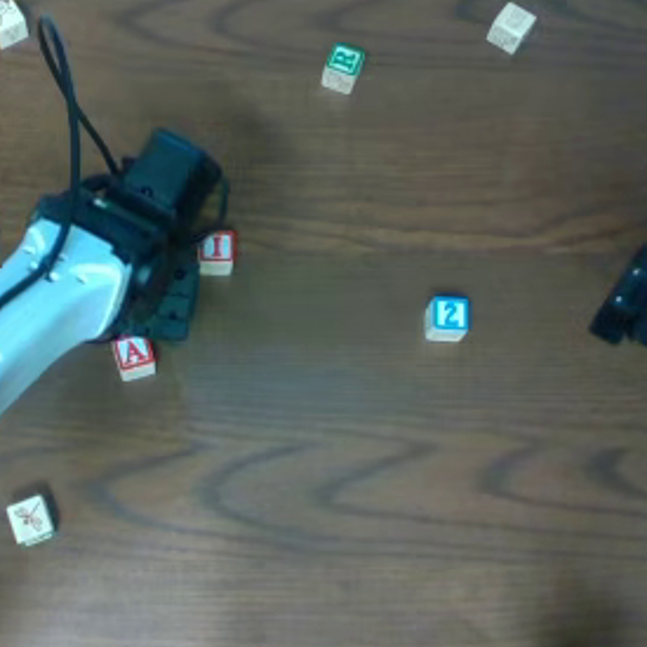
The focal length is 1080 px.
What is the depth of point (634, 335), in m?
0.662
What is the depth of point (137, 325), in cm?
82.1
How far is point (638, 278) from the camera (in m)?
0.689
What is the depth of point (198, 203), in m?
0.737
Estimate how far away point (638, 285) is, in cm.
68.8
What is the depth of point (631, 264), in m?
0.692
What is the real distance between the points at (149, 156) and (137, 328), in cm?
16.0
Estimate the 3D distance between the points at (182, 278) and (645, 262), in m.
0.327
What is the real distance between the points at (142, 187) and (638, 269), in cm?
32.5
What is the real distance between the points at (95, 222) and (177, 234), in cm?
10.5
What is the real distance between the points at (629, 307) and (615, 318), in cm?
1.2
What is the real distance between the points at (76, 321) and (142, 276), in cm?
6.9
